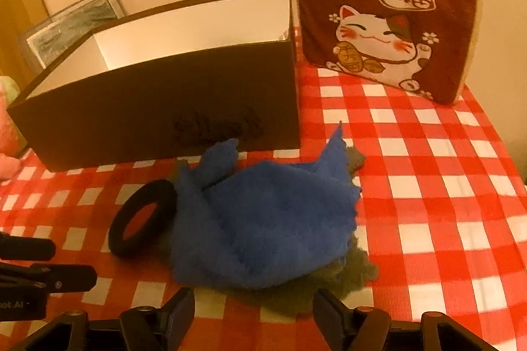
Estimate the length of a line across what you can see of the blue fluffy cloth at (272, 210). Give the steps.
Real size ≈ 13.9 cm
Edges: (174, 222), (356, 201)
Apparent size = √((356 − 174)² + (222 − 201)²) = 183 px
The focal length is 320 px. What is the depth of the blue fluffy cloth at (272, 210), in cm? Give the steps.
Distance = focal length × real size ÷ apparent size = 320 × 13.9 ÷ 183 = 24.3 cm
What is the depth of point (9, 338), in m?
0.226
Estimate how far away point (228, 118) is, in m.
0.287
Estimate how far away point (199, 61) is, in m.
0.237
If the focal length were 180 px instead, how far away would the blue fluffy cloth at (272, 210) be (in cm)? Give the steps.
Distance = focal length × real size ÷ apparent size = 180 × 13.9 ÷ 183 = 13.7 cm
